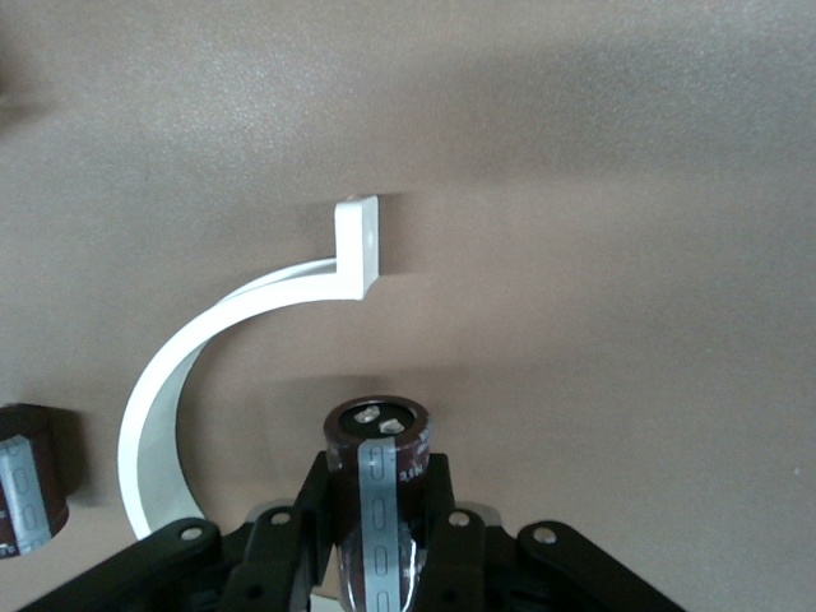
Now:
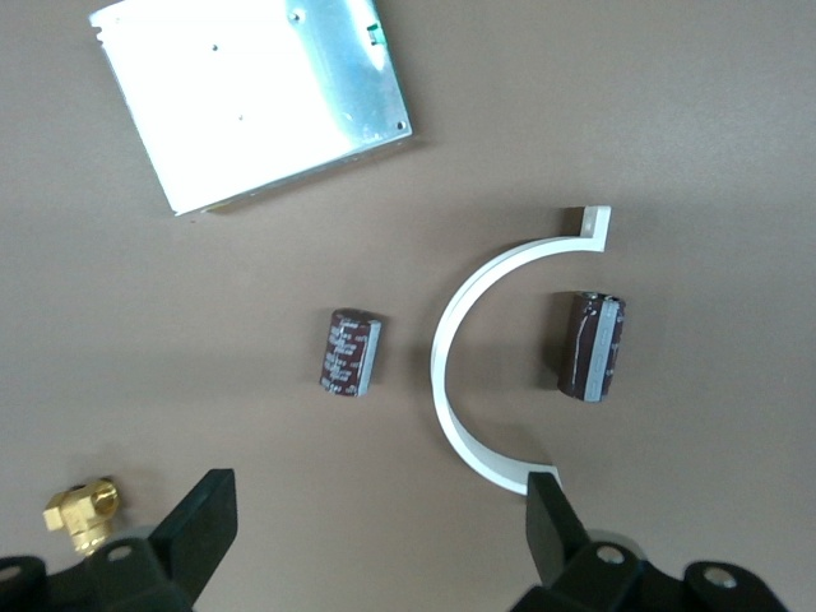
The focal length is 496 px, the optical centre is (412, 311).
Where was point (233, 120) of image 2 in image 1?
out of view
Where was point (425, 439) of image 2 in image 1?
hidden
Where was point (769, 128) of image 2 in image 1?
out of view
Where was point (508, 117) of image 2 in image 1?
[162, 36]
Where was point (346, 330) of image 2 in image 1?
out of view
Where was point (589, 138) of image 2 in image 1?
[336, 58]
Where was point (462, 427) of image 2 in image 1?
hidden
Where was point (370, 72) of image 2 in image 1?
out of view
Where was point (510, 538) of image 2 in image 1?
out of view
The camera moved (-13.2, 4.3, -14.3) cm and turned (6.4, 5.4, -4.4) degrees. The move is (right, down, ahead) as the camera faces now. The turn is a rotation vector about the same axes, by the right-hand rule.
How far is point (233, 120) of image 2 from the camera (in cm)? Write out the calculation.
Match in image 1: out of view, so can't triangulate
Depth ≈ 24.4 cm
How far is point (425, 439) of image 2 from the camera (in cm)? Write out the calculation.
Match in image 1: hidden, so can't triangulate
Depth ≈ 33.1 cm
